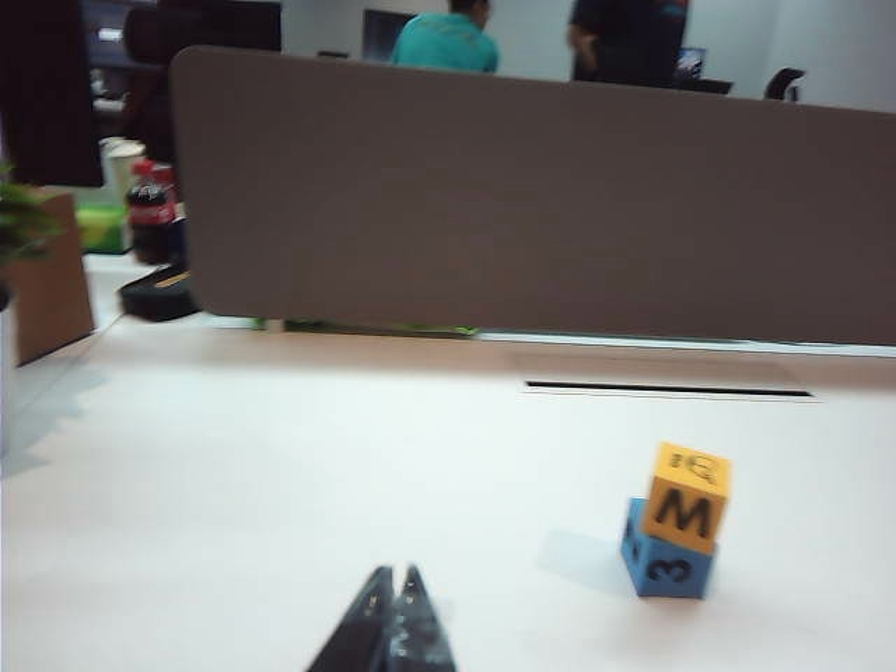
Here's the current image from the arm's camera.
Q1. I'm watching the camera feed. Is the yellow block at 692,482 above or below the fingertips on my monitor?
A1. above

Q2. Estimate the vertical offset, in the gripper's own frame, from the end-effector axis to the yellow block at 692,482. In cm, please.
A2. 22 cm down

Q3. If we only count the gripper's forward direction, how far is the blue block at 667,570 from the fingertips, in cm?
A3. 26 cm

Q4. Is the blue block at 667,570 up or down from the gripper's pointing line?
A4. down

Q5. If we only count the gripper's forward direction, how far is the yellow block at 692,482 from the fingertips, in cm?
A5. 27 cm

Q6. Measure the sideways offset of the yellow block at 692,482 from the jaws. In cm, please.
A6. 16 cm right

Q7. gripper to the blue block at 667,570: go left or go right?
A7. right

